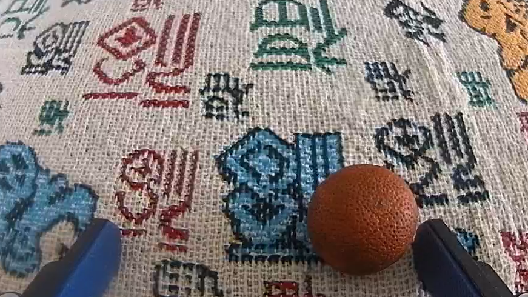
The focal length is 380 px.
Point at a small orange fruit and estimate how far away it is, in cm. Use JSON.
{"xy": [362, 219], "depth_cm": 8.9}
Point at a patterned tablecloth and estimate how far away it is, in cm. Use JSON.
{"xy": [268, 22], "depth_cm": 17.3}
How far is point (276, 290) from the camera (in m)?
0.101
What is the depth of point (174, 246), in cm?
10.9
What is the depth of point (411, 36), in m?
0.165
